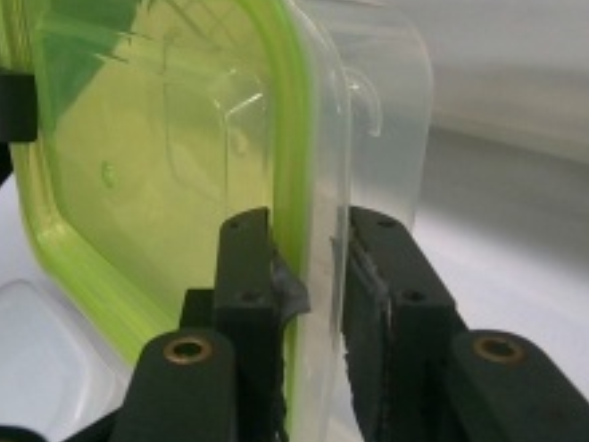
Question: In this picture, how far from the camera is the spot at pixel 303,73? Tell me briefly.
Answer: 0.083 m, roughly.

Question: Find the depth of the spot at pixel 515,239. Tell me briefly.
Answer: The spot at pixel 515,239 sits about 0.237 m away.

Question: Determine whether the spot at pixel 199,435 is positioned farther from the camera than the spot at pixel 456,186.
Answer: No.

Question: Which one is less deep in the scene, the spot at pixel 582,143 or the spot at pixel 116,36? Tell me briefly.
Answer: The spot at pixel 116,36 is closest.

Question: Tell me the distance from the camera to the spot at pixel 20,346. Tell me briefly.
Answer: That's 0.258 m.

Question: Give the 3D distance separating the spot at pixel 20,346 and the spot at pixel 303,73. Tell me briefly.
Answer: That's roughly 0.230 m.

